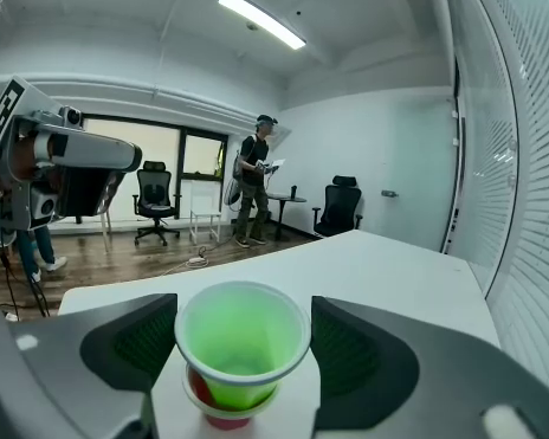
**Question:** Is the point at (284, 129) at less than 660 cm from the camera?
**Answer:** yes

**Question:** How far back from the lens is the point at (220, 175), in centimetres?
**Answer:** 363.9

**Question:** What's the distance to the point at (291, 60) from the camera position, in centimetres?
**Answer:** 296.8

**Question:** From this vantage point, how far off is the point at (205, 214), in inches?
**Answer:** 98.1

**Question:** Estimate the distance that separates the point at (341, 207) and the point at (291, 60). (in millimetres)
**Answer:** 3087

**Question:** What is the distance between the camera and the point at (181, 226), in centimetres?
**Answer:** 313.0

